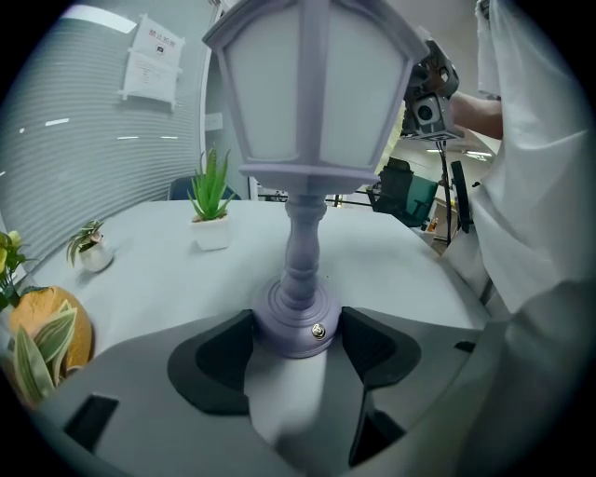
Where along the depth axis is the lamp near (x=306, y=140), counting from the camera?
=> 2.9cm
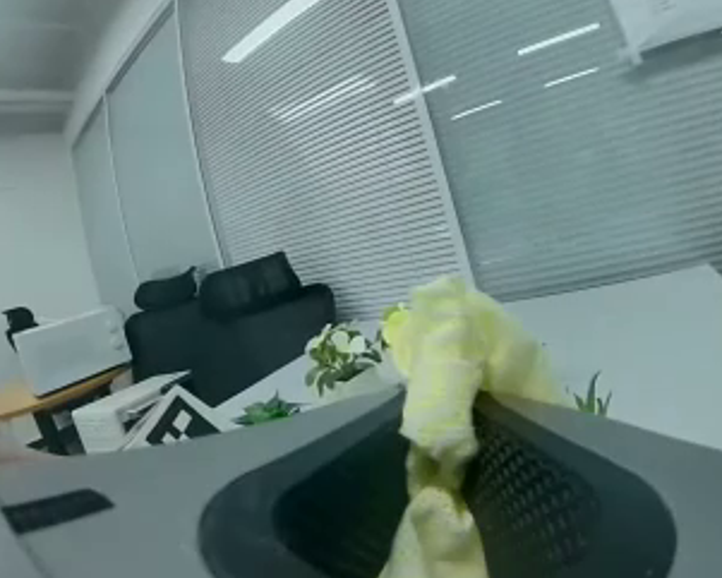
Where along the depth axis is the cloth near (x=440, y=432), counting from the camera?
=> 9.7cm
